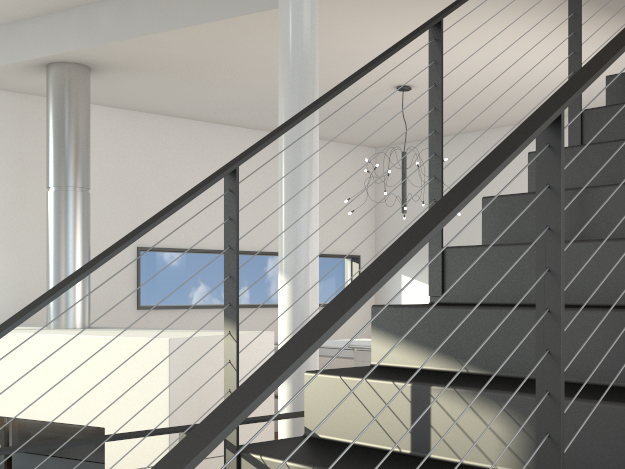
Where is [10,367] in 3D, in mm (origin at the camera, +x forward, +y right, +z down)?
(4066, -1388, 612)

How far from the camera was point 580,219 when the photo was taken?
8.22 feet

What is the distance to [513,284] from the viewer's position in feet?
7.77

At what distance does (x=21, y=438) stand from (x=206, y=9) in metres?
2.09

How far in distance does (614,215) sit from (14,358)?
280cm

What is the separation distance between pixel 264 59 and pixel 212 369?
1.64 metres

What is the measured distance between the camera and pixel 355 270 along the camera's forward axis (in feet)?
23.3

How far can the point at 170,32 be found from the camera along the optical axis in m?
4.06

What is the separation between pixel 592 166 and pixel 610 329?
100 cm

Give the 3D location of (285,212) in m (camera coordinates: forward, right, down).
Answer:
(3.19, -0.10, -0.08)

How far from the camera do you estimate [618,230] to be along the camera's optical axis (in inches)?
95.1

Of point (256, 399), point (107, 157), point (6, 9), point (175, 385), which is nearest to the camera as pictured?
point (256, 399)

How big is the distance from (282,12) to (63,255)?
194cm

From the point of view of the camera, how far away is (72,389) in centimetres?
385

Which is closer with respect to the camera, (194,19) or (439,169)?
(439,169)

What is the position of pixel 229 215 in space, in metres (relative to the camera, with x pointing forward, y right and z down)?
(2.09, -0.19, -0.04)

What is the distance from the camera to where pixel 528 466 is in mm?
1737

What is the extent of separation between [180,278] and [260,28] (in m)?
2.50

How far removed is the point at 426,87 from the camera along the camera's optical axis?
202 inches

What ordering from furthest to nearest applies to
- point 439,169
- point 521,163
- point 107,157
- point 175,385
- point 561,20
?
point 521,163 > point 107,157 > point 561,20 > point 175,385 > point 439,169

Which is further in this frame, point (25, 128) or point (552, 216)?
point (25, 128)

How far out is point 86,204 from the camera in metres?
4.61
